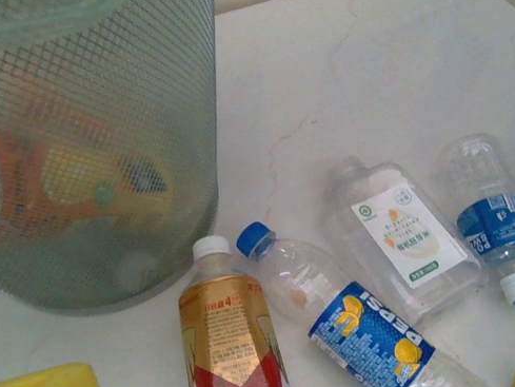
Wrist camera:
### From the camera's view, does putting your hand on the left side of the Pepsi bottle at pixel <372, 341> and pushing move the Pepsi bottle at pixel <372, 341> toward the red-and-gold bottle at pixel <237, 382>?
No.

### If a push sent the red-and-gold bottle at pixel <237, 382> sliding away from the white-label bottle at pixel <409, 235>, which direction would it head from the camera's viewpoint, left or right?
Left.

